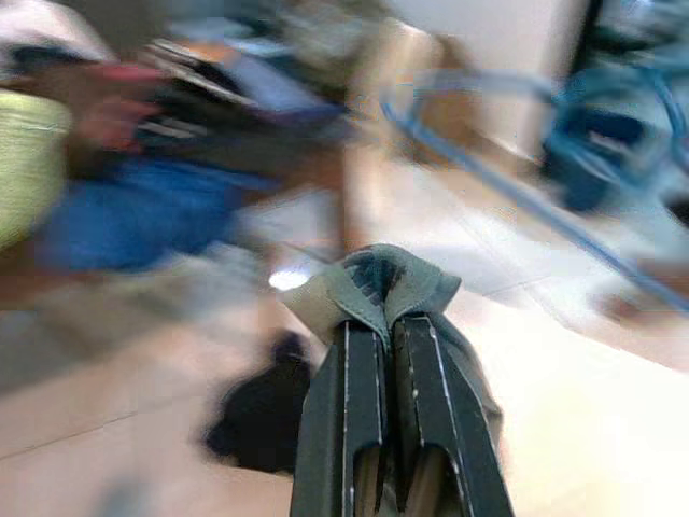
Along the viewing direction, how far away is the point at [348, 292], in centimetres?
Estimated at 9.8 centimetres.
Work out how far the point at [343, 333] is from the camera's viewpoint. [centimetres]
The depth is 8.9 centimetres.
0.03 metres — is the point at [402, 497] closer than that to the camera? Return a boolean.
false
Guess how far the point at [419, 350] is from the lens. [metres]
That's 0.079 metres.
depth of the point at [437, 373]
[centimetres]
7.4 centimetres or so.
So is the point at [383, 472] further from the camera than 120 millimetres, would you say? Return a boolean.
false
